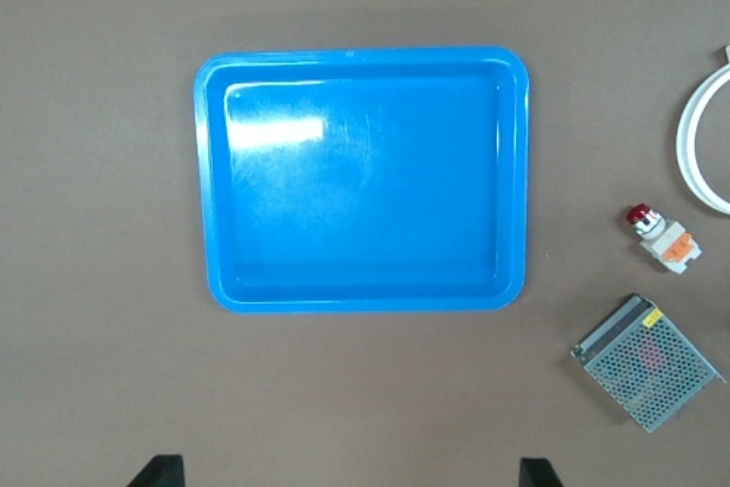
<question>What's the blue tray's width?</question>
<answer>33.3 centimetres.</answer>
<question>How far off is the blue tray from whoever took this picture?</question>
<answer>60.6 centimetres.</answer>
